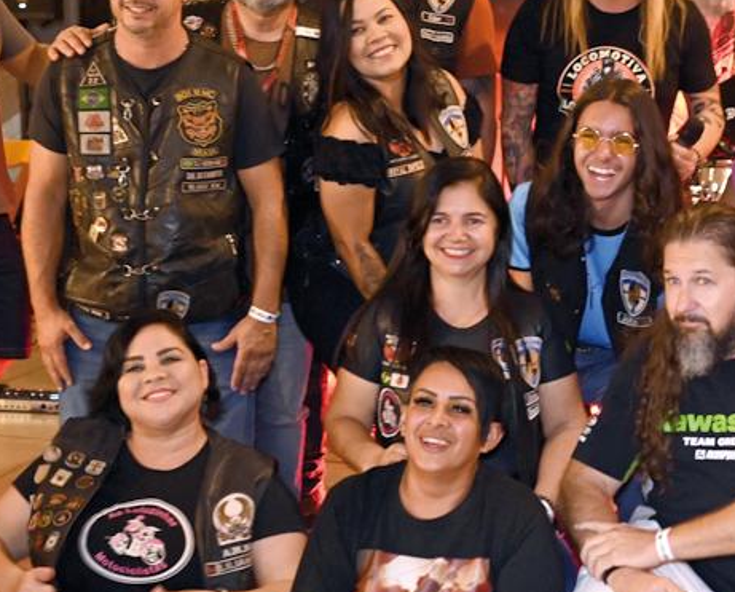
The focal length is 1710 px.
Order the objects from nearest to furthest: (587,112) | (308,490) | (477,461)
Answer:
1. (477,461)
2. (587,112)
3. (308,490)

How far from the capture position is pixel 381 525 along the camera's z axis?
129 inches

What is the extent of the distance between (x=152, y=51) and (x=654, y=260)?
1304 millimetres

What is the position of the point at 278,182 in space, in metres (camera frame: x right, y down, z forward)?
(-0.22, -0.28, 4.27)

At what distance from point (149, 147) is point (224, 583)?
119cm

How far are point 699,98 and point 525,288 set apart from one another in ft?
3.31

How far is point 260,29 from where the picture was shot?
452 centimetres

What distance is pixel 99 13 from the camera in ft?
29.6

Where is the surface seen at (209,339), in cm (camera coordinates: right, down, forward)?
(-39, 11, 433)

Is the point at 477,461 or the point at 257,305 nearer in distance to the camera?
the point at 477,461

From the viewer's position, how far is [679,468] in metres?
3.50

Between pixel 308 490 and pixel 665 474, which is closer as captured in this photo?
pixel 665 474

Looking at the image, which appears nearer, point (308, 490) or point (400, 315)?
point (400, 315)

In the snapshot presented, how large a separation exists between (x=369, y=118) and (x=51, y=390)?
331cm

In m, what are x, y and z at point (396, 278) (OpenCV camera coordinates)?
(0.06, -0.04, 3.80)

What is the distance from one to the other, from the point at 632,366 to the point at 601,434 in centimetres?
16

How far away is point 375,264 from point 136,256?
0.57 m

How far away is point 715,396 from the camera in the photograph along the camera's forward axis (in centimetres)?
344

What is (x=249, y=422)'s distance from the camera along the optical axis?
4392 millimetres

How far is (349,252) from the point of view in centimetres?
423

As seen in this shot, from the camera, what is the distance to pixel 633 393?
3508mm

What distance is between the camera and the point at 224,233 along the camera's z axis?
4219mm

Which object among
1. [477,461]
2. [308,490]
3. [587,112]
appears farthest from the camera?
[308,490]
